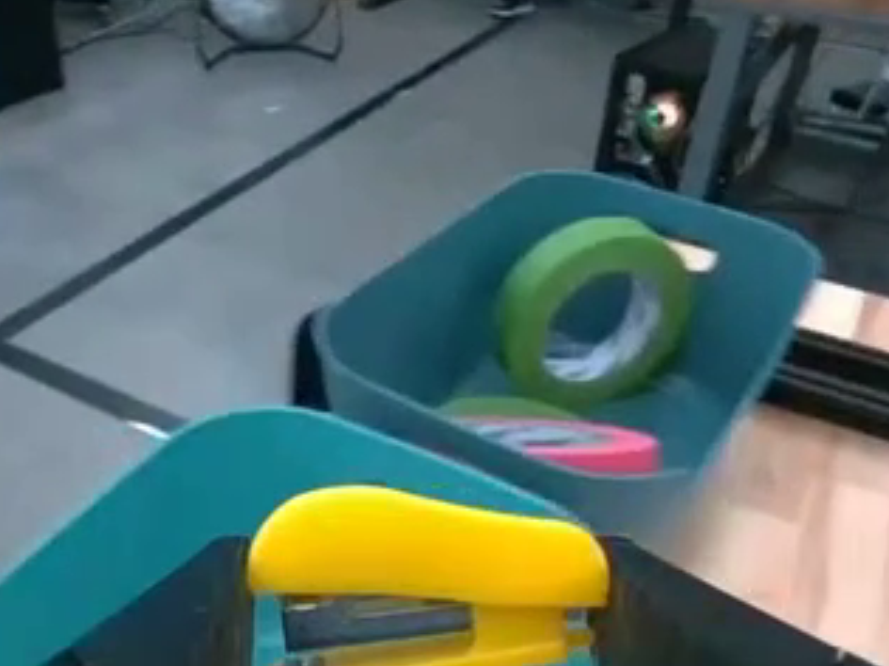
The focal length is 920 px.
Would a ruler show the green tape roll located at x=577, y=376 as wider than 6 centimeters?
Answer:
Yes.
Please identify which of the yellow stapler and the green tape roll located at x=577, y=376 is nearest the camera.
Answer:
The yellow stapler.
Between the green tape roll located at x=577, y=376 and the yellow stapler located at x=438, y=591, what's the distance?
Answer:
Approximately 48.4 centimeters.
